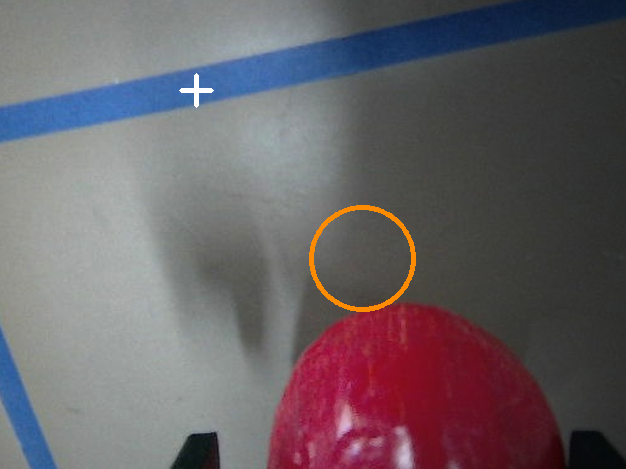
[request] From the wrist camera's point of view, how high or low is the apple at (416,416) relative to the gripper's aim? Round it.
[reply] To bring the jaws onto the apple at (416,416) vertically in the wrist view, the gripper should travel 2 cm up.
